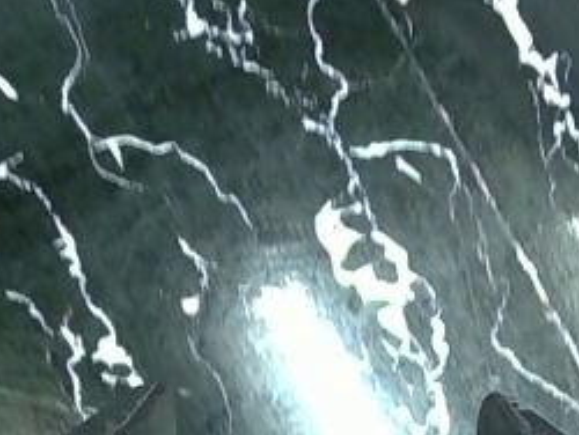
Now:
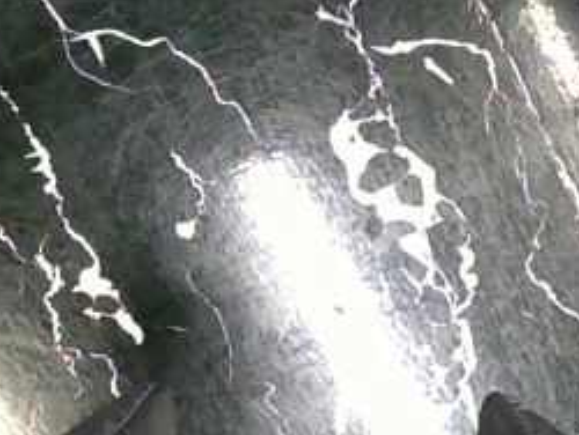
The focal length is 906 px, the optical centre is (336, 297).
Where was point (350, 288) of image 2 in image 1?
[335, 356]
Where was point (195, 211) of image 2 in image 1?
[199, 289]
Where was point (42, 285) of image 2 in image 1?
[66, 353]
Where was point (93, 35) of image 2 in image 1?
[114, 142]
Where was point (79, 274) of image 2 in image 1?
[98, 343]
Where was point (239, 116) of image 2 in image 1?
[237, 209]
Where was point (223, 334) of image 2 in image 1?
[223, 397]
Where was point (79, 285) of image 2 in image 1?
[98, 353]
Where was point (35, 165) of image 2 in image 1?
[62, 250]
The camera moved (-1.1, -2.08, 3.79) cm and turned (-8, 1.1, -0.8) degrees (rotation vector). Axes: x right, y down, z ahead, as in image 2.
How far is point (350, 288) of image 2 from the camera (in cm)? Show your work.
Same point in image 1: (335, 356)
Lens distortion: small
With the camera's turn undone = (335, 356) rotated by (8, -1.1, 0.8) degrees = (318, 229)
Parallax in y = 229 - 288 = -59 px
Pixels from centre = 229 - 297 = -68 px
Depth = (focal length * move down - pixels from centre * move ahead) / parallax = (906 * (-2.08) - (-68) * 3.79) / (-59) = (-1884.48 - (-257.72)) / (-59) = -1626.76 / (-59) = 27.6 cm
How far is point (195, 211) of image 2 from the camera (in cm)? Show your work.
Same point in image 1: (199, 289)
Lens distortion: small
With the camera's turn undone = (199, 289) rotated by (8, -1.1, 0.8) degrees = (181, 159)
Parallax in y = 159 - 211 = -52 px
Pixels from centre = 159 - 297 = -138 px
Depth = (focal length * move down - pixels from centre * move ahead) / parallax = (906 * (-2.08) - (-138) * 3.79) / (-52) = (-1884.48 - (-523.02)) / (-52) = -1361.46 / (-52) = 26.2 cm
